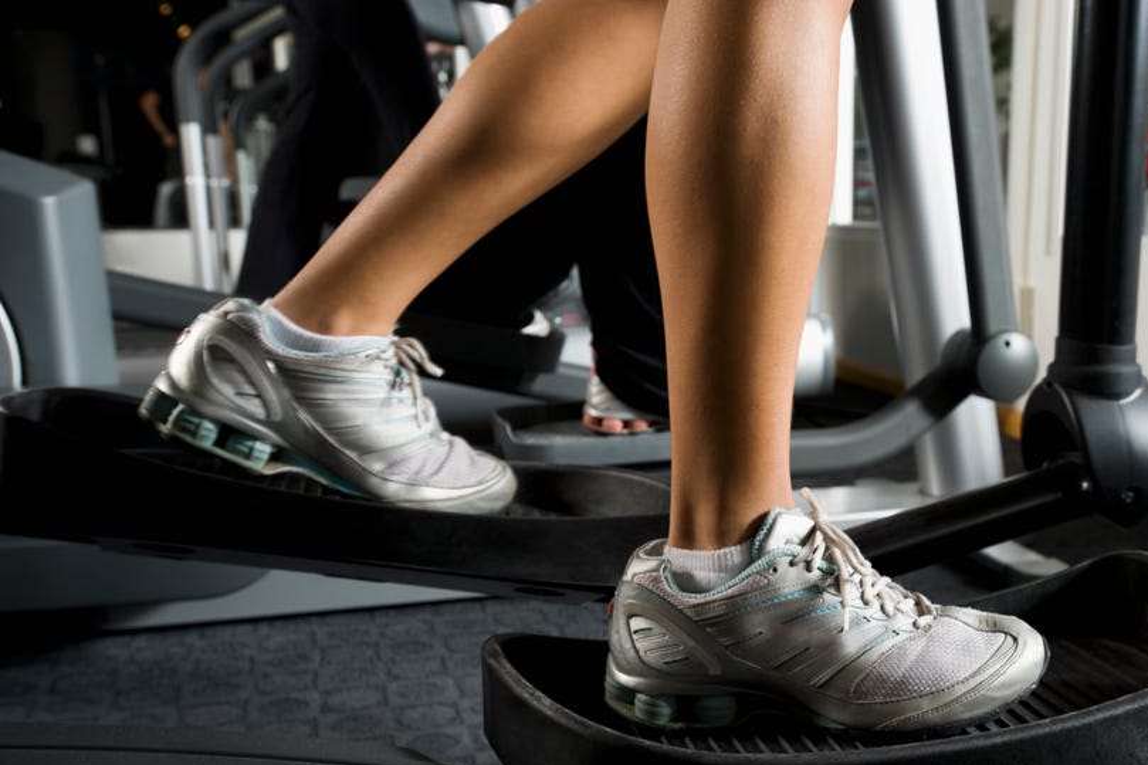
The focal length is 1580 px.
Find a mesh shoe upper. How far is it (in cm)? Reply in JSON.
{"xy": [818, 637], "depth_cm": 85.9}
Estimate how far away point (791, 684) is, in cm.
86.7
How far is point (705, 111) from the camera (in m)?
0.817
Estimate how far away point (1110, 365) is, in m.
1.217
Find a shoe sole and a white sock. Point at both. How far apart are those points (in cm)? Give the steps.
Shoe sole: pixel (765, 704), depth ≈ 88.3 cm
White sock: pixel (312, 339), depth ≈ 105.6 cm
Offset across the image ≈ 36.7 cm
Depth offset = 105.6 − 88.3 = 17.3 cm
Straight-line distance = √(offset across the image² + depth offset²) = √(36.7² + 17.3²) = 40.6 cm
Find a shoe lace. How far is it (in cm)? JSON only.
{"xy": [859, 575], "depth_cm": 88.4}
